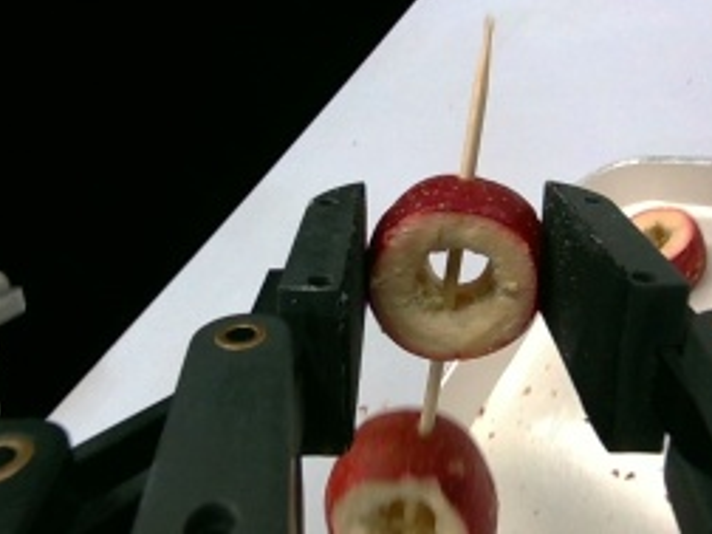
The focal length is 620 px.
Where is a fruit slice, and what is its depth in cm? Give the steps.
Pixel: (467, 216)
Opposite edges: (372, 263), (536, 274)
Apparent size = √((536 - 372)² + (274 - 263)²) = 164 px
Actual size ≈ 2.3 cm
Depth = focal length × actual size / apparent size = 620 × 2.3 / 164 = 8.7 cm
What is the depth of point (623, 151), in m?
0.274
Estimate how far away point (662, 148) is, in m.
0.260
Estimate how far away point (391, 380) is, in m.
0.265
